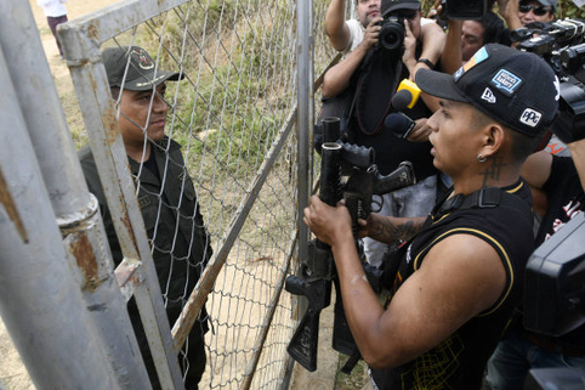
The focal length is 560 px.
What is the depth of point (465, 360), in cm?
107.6
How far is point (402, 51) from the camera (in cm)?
180.7
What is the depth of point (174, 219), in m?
1.362
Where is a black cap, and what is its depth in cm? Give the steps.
Location: (501, 88)
Edge pixels: (418, 71), (558, 99)
Span in the image = √((558 - 418)² + (99 - 71)²) = 143 px
True span ≈ 27.3 cm
Distance = focal length × true span / span in the image = 560 × 27.3 / 143 = 106.9 cm
